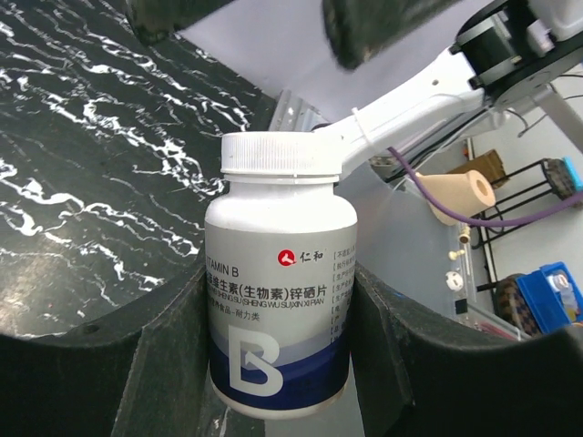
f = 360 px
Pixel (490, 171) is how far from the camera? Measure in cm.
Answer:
Looks like 253.5 cm.
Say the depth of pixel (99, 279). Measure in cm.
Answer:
Roughly 39.6 cm from the viewpoint.
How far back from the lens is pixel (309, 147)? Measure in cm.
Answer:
Roughly 10.0 cm.
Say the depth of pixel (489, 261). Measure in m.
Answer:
It's 2.485 m away.
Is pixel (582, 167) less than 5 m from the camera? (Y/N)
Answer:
Y
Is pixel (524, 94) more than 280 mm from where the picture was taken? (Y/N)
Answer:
Y
